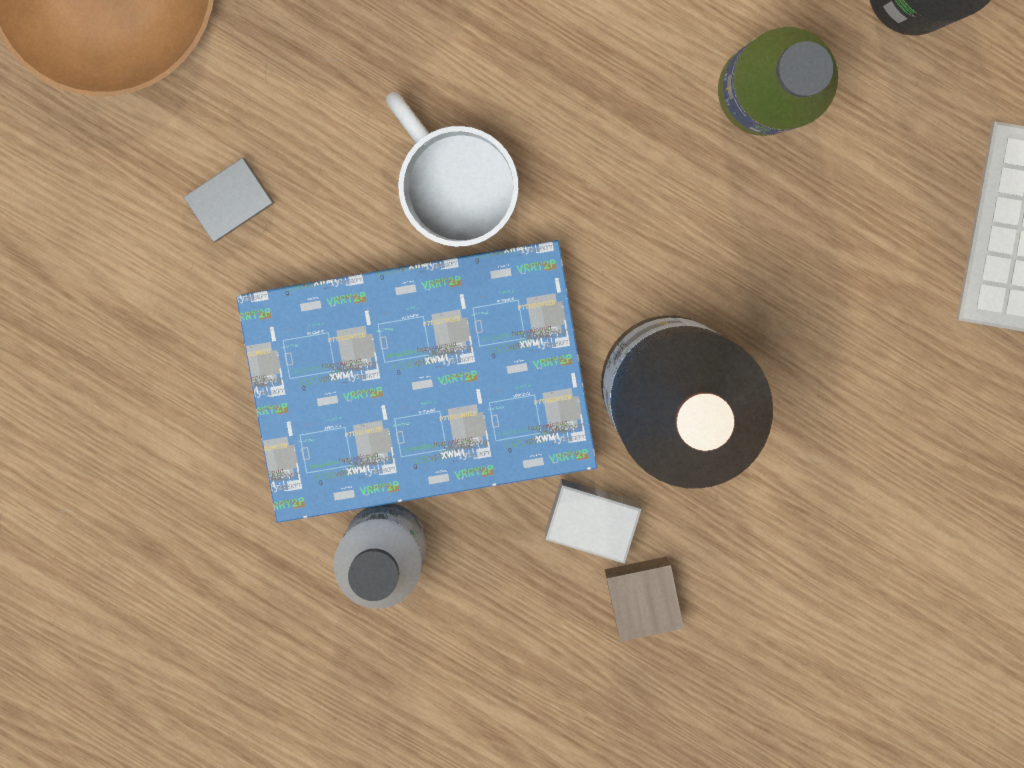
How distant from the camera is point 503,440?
1569mm

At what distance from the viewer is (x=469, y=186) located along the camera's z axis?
1.616 meters

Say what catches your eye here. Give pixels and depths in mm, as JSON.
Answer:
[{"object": "bottle", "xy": [380, 556], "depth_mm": 1486}]

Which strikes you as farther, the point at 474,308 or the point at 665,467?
the point at 474,308

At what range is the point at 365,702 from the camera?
164.3 centimetres

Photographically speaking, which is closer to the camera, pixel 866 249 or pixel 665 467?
pixel 665 467

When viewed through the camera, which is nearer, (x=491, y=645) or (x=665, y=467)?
(x=665, y=467)

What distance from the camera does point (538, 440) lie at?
156.9 centimetres

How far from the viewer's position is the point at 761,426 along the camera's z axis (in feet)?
4.542

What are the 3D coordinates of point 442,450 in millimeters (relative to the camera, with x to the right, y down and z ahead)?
(-44, 42, 1570)

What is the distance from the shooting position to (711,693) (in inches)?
64.67

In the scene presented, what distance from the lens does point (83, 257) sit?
162.3cm

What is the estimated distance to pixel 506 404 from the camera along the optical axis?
1.568 metres

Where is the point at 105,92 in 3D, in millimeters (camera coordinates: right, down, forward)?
(-257, -185, 1582)

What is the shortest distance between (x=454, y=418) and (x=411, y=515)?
8.6 centimetres

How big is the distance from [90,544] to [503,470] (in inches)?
11.14

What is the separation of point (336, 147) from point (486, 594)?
0.308 meters

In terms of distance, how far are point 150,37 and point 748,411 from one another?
0.496 m
